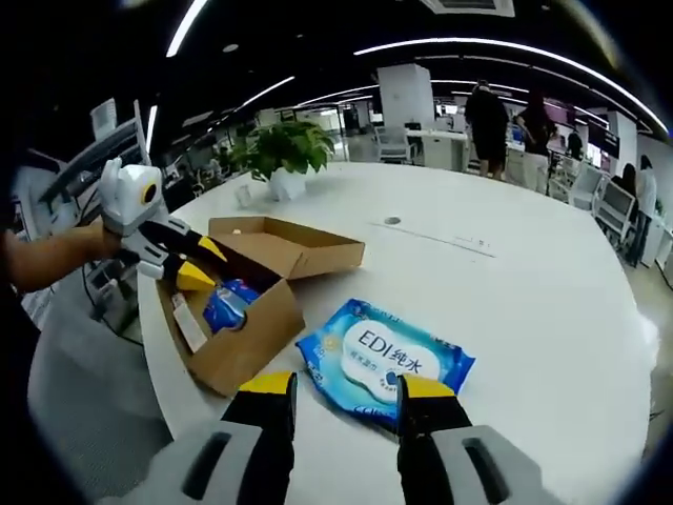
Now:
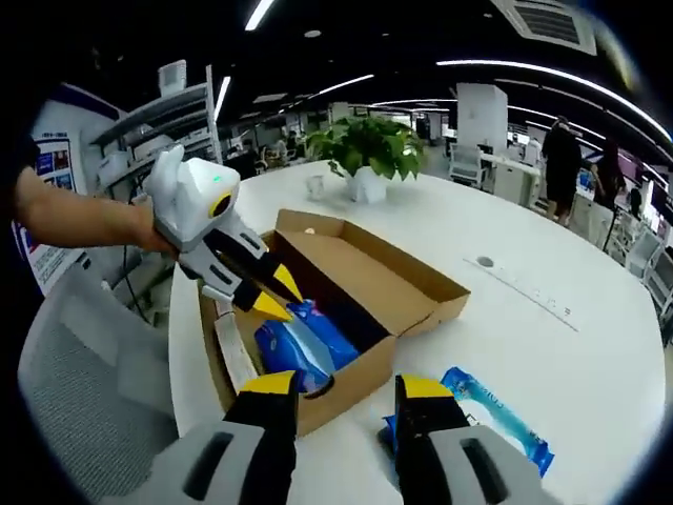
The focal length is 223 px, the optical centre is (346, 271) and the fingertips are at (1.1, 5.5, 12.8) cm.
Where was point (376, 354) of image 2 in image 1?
[274, 291]
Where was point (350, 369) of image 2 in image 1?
[256, 305]
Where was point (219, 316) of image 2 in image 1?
[175, 307]
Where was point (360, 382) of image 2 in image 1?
[271, 318]
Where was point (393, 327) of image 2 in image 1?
[284, 272]
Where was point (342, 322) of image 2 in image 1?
[260, 286]
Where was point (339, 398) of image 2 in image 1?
[259, 332]
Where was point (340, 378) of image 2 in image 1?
[250, 313]
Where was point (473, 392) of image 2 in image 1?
[370, 314]
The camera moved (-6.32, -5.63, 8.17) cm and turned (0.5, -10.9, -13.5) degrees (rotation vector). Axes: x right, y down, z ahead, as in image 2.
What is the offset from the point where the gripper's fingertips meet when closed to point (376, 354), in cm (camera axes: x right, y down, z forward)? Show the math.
Same point in image 1: (274, 291)
Lens distortion: small
Without the rotation = (274, 291) rotated by (-0.5, 10.9, 13.5) degrees = (316, 280)
Disparity in y = 280 - 354 = -74 px
Pixels from centre = 280 - 271 = 9 px
Depth = (focal length * move down - pixels from centre * move ahead) / disparity = (223 * (-5.63) - 9 * 8.17) / (-74) = (-1255.49 - 73.53) / (-74) = -1329.02 / (-74) = 18.0 cm
Right of the camera ~ 2.6 cm
Down from the camera ~ 7.1 cm
Offset = (right, down, depth) - fingertips = (2.6, 7.1, 18.0) - (1.1, 5.5, 12.8) = (1.5, 1.6, 5.2) cm
Between the fingers? no
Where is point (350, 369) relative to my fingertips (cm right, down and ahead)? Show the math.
Same point in image 1: (256, 305)
Lens distortion: too large to triangulate
Estimated depth ~ 15.9 cm
Right of the camera ~ 0.3 cm
Down from the camera ~ 7.6 cm
Offset = (right, down, depth) - fingertips = (0.3, 7.6, 15.9) - (1.1, 5.5, 12.8) = (-0.8, 2.1, 3.1) cm
Between the fingers? no
